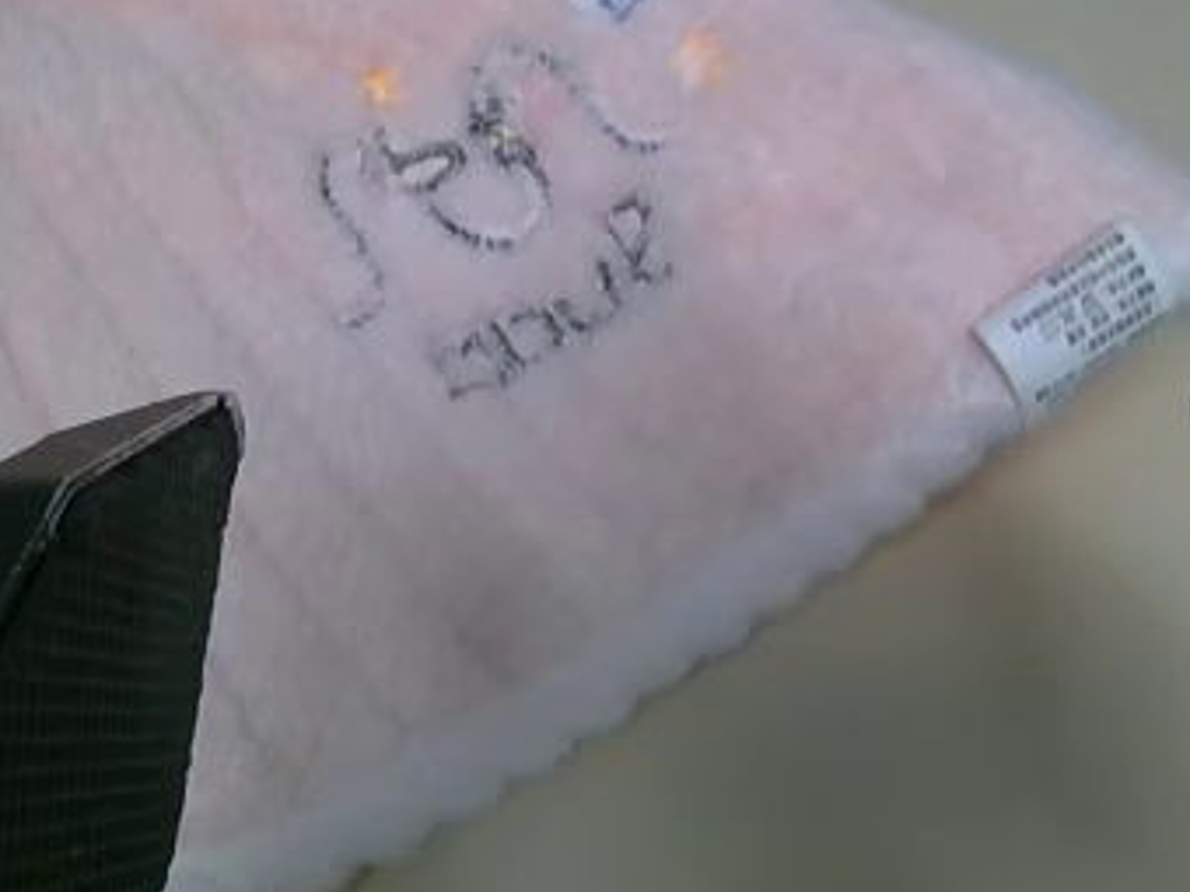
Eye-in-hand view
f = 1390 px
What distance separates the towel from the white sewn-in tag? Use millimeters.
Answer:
121 mm
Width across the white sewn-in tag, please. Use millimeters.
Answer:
14 mm
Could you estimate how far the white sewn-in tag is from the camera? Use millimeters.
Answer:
190 mm
